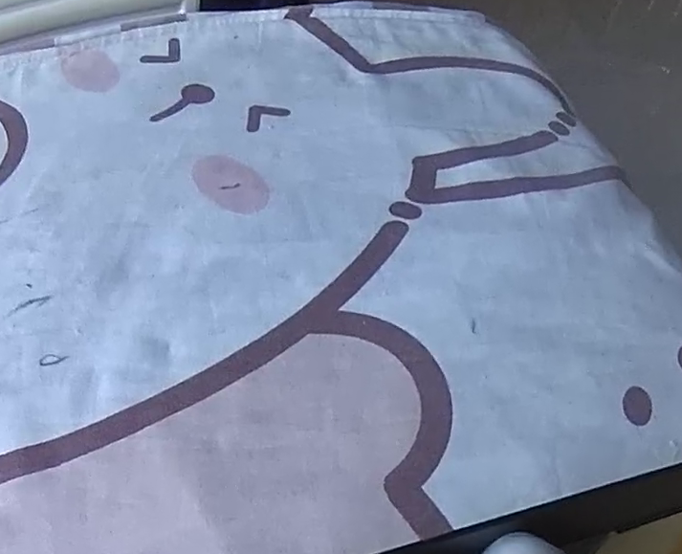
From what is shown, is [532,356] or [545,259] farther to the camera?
[545,259]

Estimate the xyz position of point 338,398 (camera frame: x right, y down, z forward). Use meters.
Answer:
(-0.001, 0.045, 0.262)

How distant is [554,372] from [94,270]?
19.9cm

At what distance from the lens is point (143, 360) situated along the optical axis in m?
0.270

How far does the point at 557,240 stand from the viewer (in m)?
0.325

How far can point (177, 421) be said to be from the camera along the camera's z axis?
9.92 inches

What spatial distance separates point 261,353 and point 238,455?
0.044 metres

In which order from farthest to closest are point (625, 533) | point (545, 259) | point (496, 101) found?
point (496, 101) → point (545, 259) → point (625, 533)

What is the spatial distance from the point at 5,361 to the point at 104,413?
0.178 ft

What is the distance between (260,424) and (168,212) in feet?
0.393

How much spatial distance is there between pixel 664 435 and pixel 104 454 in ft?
0.712

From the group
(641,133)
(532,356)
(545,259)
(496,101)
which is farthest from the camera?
(641,133)

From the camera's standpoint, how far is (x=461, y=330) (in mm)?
286

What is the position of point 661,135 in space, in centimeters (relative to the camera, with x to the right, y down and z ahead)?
(33.4, -17.0, 71.3)

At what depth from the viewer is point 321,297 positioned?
293 mm

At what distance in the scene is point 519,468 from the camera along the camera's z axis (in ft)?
0.809

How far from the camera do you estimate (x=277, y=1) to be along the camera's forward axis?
46.1cm

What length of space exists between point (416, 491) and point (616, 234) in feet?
0.575

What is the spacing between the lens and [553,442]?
25.4 centimetres

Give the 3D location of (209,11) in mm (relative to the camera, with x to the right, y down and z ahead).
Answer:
(-90, -179, 445)

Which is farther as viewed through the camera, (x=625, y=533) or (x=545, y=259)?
(x=545, y=259)

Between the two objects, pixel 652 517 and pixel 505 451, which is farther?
pixel 505 451

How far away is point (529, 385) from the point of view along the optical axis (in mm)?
271
